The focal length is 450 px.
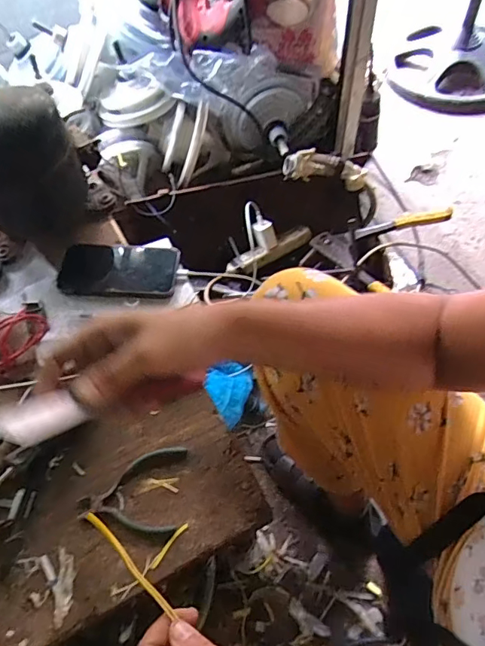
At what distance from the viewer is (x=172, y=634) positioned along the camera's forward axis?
27.7cm

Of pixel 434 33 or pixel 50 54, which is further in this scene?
pixel 434 33

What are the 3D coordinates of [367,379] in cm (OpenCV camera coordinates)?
(11.6, 5.4, 41.8)

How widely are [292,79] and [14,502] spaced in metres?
0.792

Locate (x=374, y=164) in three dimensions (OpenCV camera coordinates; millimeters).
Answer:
(331, -391, 1175)

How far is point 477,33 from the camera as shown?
54.96 inches

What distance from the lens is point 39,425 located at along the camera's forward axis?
0.264 meters

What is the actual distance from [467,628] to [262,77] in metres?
0.819

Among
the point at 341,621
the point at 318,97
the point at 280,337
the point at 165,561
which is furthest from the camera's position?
the point at 318,97

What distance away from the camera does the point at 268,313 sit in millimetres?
363

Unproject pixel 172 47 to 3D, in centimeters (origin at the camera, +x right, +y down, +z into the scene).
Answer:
(-12.1, -47.3, 83.3)

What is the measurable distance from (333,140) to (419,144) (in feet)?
1.374

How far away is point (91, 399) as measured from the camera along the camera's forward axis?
297mm

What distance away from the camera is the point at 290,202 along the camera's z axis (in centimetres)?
89.4

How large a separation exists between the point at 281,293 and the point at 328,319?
8.9cm

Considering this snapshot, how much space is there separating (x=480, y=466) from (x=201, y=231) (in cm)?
66.8

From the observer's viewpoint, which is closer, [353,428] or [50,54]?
[353,428]

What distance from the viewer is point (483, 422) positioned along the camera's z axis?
0.461 metres

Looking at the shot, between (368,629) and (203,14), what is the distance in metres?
1.010

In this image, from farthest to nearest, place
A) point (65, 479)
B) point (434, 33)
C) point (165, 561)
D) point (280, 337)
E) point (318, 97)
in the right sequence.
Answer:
point (434, 33) > point (318, 97) > point (65, 479) > point (165, 561) > point (280, 337)

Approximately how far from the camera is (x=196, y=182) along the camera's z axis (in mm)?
912

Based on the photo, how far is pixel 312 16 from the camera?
77.9 centimetres

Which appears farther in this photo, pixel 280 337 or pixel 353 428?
pixel 353 428
